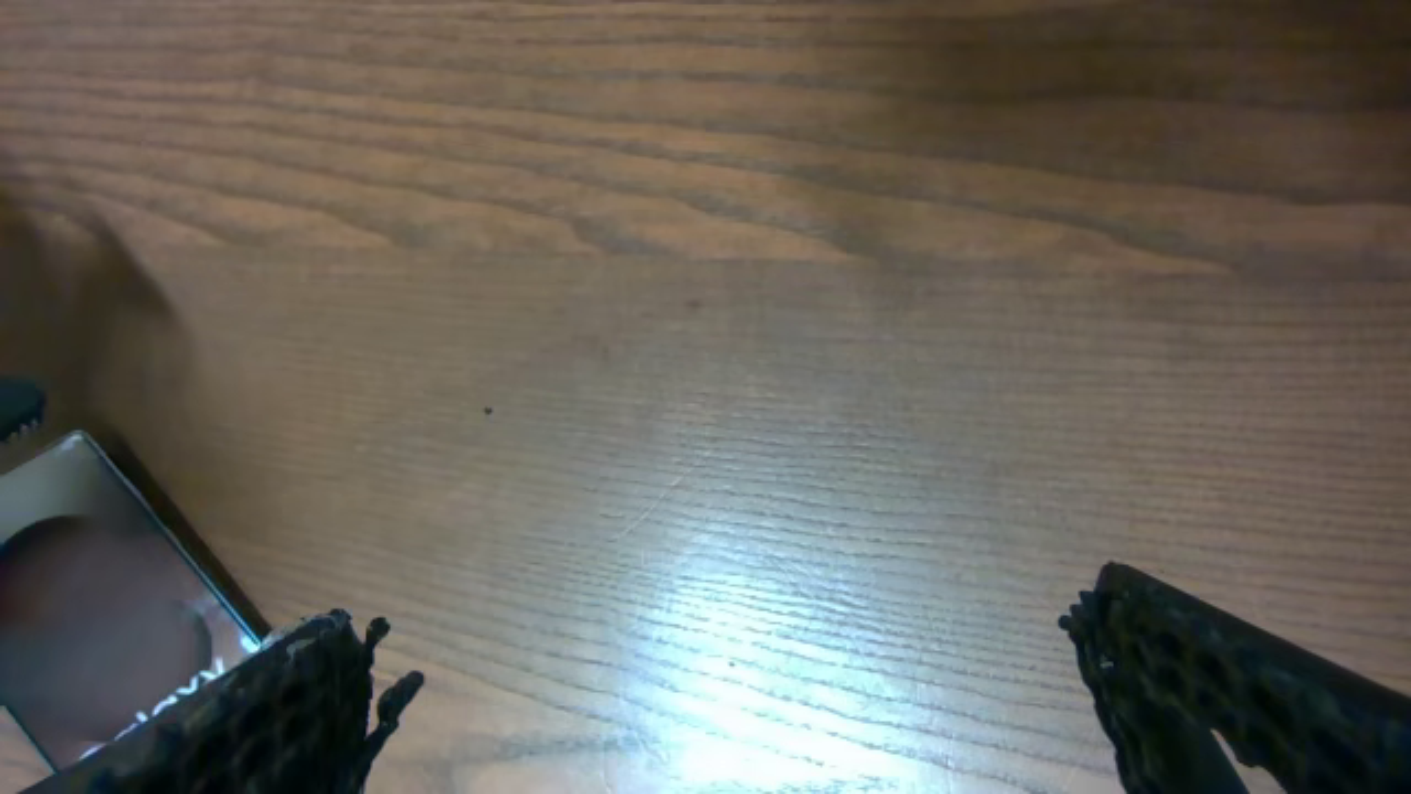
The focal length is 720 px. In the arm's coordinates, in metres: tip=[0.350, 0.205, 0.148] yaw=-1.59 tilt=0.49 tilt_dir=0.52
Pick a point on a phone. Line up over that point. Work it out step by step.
Phone: pixel (128, 618)
Where the gripper would land: (821, 492)
Offset right in the image ~ -0.305 m
Offset up in the image ~ -0.070 m
Image right, in the arm's axes = (cos(yaw), sin(yaw)) = (cos(-1.59), sin(-1.59)) = (-0.019, -1.000)
Image up, in the arm's axes = (-sin(yaw), cos(yaw)) = (1.000, -0.019)
Move = offset right * image right + offset up * image up = -0.305 * (-0.019, -1.000) + (-0.070) * (1.000, -0.019) = (-0.064, 0.306) m
Goal = tip + move = (0.350, 0.205) + (-0.064, 0.306) = (0.286, 0.511) m
Length of the move = sqrt((-0.064)**2 + 0.306**2) = 0.313 m
Lined up to begin with (within 0.02 m)? 0.313 >= 0.02, so no
